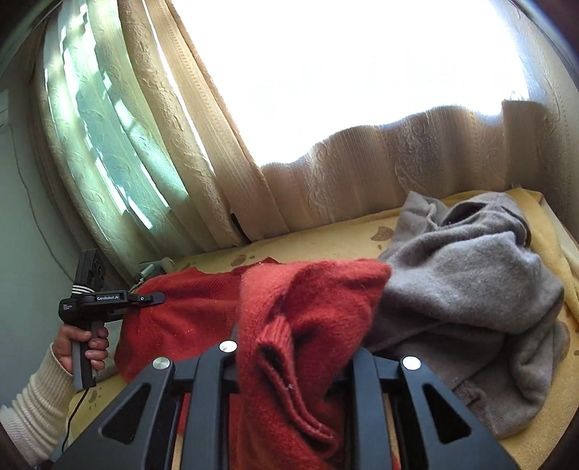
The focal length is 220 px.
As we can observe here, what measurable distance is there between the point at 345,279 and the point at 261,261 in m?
0.353

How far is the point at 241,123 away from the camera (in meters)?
0.340

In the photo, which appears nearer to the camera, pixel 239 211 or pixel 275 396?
pixel 275 396

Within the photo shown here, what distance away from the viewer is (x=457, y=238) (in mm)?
147

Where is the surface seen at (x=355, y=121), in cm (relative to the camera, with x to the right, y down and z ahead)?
(11.2, -19.6, 29.5)

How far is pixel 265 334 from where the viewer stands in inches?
2.88

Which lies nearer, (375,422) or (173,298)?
(375,422)

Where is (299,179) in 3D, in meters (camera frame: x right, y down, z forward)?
(0.026, -0.113, 0.362)

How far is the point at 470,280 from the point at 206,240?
56.9 centimetres

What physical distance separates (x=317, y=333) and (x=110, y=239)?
93.0cm

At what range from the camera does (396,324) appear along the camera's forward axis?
0.144 meters

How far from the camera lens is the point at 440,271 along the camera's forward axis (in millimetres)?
142

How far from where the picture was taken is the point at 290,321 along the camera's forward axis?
8.1 cm

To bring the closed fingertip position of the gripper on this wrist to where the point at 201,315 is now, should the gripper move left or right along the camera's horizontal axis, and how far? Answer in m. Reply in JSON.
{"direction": "left", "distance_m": 0.107}

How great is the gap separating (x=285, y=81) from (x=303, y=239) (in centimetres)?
28.9

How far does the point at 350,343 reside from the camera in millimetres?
73

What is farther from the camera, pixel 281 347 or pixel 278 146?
pixel 278 146

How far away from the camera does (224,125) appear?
0.339 metres

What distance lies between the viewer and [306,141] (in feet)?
1.108

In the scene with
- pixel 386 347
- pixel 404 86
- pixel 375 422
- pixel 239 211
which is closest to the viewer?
pixel 375 422

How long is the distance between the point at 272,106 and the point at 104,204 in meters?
0.765

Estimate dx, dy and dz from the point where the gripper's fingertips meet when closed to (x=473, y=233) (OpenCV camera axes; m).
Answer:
(0.156, -0.047, 0.005)

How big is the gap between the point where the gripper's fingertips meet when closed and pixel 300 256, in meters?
0.257

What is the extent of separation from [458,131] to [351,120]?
0.181 m

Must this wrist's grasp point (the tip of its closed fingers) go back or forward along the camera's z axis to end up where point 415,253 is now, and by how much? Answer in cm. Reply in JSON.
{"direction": "forward", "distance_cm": 4.4}

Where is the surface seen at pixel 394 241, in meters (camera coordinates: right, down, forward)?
(0.153, -0.007, 0.283)

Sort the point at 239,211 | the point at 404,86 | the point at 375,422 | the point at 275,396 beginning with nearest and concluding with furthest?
1. the point at 375,422
2. the point at 275,396
3. the point at 404,86
4. the point at 239,211
